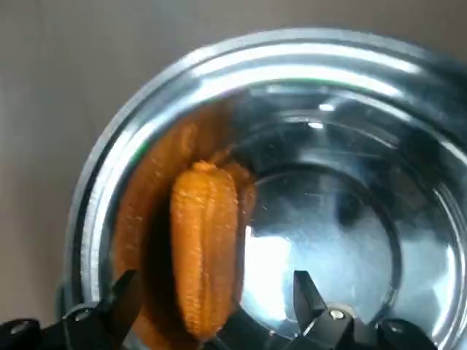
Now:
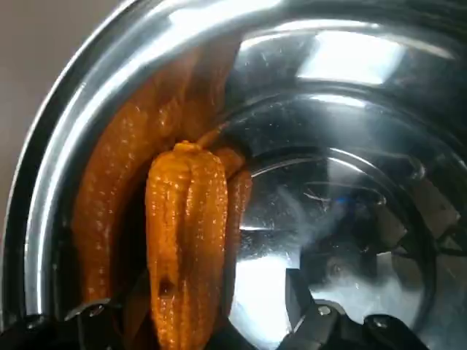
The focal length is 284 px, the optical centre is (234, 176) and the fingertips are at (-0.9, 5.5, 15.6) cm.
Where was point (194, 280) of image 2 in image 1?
[214, 273]
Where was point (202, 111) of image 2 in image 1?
[214, 137]
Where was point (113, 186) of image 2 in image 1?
[144, 198]
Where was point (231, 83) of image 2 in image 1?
[238, 117]
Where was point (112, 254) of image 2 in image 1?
[141, 252]
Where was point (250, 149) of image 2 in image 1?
[254, 165]
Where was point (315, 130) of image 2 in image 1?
[305, 149]
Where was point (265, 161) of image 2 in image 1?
[266, 174]
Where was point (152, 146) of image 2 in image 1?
[176, 166]
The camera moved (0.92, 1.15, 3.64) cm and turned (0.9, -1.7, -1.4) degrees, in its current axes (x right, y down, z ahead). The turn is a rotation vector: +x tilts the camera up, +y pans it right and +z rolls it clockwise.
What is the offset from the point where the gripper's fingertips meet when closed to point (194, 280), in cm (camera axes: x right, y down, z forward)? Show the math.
Same point in image 1: (214, 273)
Lens distortion: small
Without the rotation = (214, 273) rotated by (-0.9, 1.7, 1.4) degrees = (220, 277)
Shift in x = 220 − 194 = 26 px
Pixels from centre = 220 − 234 = -14 px
Depth = (focal length × move right − pixels from centre × move ahead) / shift = (284 × 0.92 − (-14) × 3.64) / 26 = (261.28 − (-50.96)) / 26 = 312.24 / 26 = 12.0 cm
Right of the camera = (x − centre x) × depth / focal length = (194 − 234) × 12.0 / 284 = -1.7 cm
Down from the camera = (y − centre y) × depth / focal length = (280 − 176) × 12.0 / 284 = 4.4 cm
From the fingertips = (right, down, depth) − fingertips = (-1.7, 4.4, 12.0) − (-0.9, 5.5, 15.6) = (-0.8, -1.1, -3.6) cm
Would closing now pinch that exact spot? maybe
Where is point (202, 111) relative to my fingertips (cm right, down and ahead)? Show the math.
Same point in image 1: (214, 137)
Lens distortion: small
Without the rotation = (214, 137) rotated by (-0.9, 1.7, 1.4) degrees = (223, 141)
Shift in y = 141 − 111 = 30 px
Pixels from centre = 141 − 176 = -35 px
Depth = (focal length × move down − pixels from centre × move ahead) / shift = (284 × 1.15 − (-35) × 3.64) / 30 = (326.6 − (-127.4)) / 30 = 454 / 30 = 15.1 cm
Right of the camera = (x − centre x) × depth / focal length = (202 − 234) × 15.1 / 284 = -1.7 cm
Down from the camera = (y − centre y) × depth / focal length = (111 − 176) × 15.1 / 284 = -3.5 cm
From the fingertips = (right, down, depth) − fingertips = (-1.7, -3.5, 15.1) − (-0.9, 5.5, 15.6) = (-0.8, -9.0, -0.5) cm
Would closing now pinch that exact spot? no
